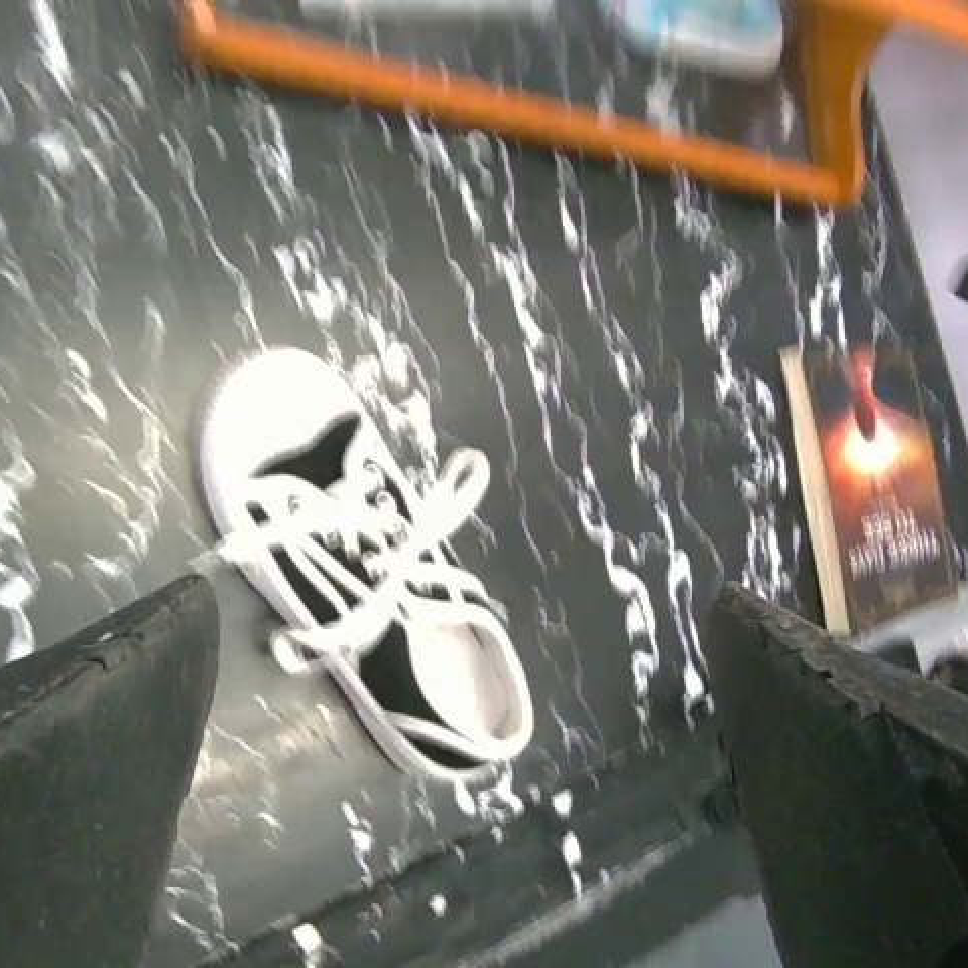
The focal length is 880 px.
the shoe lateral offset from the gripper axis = left 68 mm
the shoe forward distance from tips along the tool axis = 181 mm
